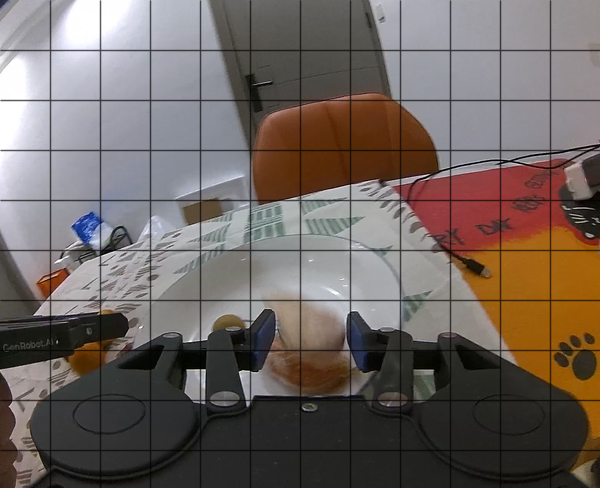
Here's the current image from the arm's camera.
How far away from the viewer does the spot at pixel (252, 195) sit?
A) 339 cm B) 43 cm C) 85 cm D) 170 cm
D) 170 cm
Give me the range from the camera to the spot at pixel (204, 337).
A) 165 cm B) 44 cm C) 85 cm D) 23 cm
D) 23 cm
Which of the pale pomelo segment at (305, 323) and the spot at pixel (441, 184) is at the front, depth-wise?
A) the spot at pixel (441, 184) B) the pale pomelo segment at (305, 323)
B) the pale pomelo segment at (305, 323)
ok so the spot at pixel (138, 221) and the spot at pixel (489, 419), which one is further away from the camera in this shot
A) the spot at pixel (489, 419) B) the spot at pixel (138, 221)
B) the spot at pixel (138, 221)
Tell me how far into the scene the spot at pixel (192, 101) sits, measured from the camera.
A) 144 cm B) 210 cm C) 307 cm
A) 144 cm
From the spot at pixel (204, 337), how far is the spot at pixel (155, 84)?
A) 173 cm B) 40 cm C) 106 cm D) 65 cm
A) 173 cm
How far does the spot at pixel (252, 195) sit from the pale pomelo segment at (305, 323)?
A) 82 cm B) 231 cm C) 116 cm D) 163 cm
D) 163 cm
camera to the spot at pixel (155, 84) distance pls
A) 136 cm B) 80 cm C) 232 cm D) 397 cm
A) 136 cm
